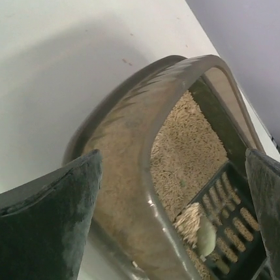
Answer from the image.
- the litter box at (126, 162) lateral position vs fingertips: Left 3.2 centimeters
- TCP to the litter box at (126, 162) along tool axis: 1.0 centimeters
